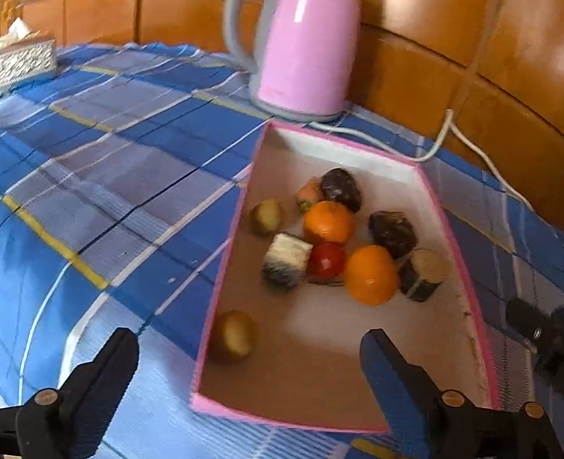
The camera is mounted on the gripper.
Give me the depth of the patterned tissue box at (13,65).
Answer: I'd say 35 cm.
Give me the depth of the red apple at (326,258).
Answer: I'd say 21 cm.
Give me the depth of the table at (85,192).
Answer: I'd say 23 cm.
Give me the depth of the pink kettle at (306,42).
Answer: I'd say 35 cm.
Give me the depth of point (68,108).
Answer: I'd say 35 cm.
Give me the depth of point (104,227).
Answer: I'd say 21 cm.
